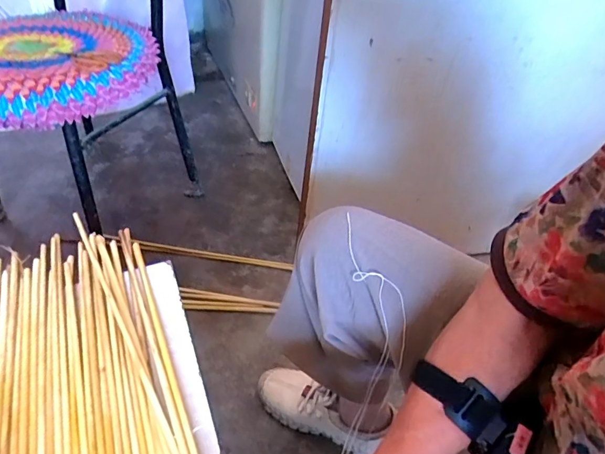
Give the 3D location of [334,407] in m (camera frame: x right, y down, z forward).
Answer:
(0.046, 0.265, 0.637)

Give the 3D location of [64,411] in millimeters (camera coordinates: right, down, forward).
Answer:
(-225, 174, 388)

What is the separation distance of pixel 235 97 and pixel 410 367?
3.887ft

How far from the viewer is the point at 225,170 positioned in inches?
44.96

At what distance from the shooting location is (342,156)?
0.726 m

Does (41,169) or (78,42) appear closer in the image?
(78,42)

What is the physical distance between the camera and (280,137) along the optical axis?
1135 mm

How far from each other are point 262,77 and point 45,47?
0.557 metres

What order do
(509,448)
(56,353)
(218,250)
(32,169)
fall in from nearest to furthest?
1. (509,448)
2. (56,353)
3. (218,250)
4. (32,169)

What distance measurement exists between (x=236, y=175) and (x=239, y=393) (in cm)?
60.0

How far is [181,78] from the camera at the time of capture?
136.9 centimetres

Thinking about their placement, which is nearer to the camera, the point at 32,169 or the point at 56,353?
the point at 56,353

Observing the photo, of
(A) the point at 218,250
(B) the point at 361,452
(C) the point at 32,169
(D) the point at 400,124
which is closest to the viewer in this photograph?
(B) the point at 361,452

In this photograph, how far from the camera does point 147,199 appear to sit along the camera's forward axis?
1.030 m

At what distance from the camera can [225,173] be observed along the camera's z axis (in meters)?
1.135

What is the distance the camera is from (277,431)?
27.36 inches

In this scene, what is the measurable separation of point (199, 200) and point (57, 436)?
729 mm

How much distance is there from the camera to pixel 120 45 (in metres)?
0.751

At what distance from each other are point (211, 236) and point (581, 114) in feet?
2.503

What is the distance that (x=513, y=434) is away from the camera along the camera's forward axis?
345mm

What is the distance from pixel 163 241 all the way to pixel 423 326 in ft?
2.228

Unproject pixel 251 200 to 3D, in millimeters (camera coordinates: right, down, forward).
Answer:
(-135, -69, 1079)

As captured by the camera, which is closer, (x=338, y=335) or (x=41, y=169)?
(x=338, y=335)
